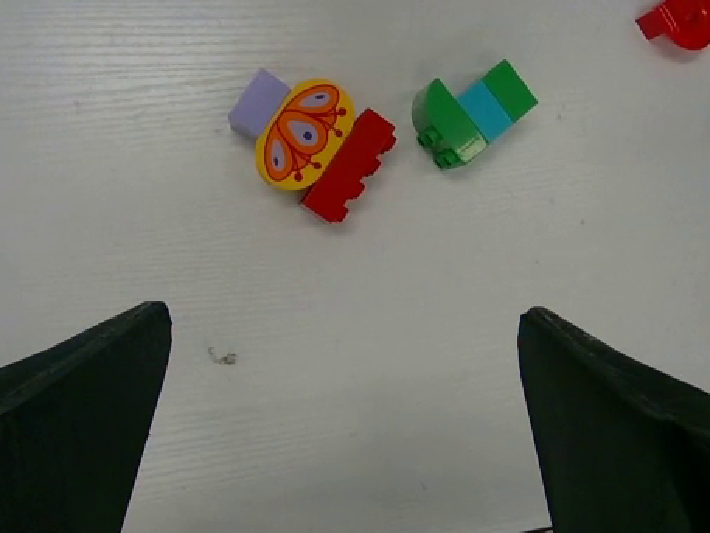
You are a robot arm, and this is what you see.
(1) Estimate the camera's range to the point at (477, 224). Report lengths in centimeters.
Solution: Roughly 36.9 cm.
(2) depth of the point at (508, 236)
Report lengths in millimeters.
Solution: Looks like 372 mm.
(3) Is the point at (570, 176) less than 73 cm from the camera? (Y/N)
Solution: Y.
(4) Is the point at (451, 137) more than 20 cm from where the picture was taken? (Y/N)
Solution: Y.
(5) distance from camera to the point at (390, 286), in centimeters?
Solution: About 36.3 cm.
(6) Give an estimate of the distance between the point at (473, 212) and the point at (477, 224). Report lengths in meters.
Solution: I'd say 0.008 m.
